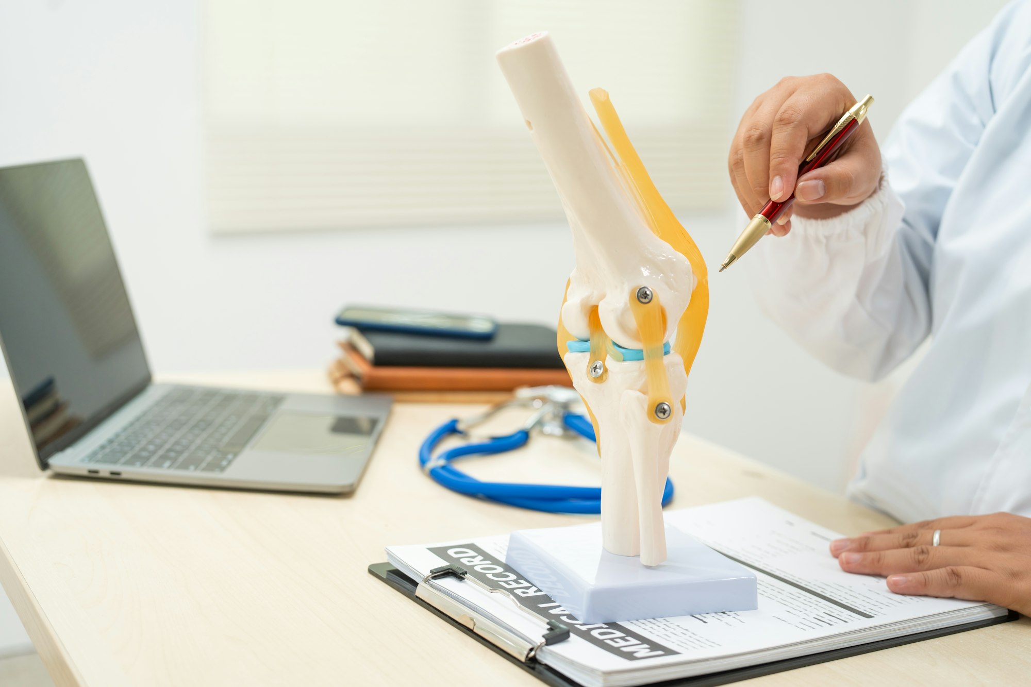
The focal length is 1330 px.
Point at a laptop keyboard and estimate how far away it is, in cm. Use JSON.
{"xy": [187, 431], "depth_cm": 97.7}
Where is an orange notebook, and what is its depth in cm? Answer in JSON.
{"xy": [444, 376], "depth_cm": 114.5}
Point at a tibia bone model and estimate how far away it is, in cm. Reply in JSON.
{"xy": [616, 293], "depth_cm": 70.8}
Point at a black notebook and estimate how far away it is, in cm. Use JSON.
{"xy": [460, 349], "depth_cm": 116.1}
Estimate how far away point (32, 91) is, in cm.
154.9
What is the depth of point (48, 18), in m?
1.543
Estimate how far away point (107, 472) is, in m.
0.887
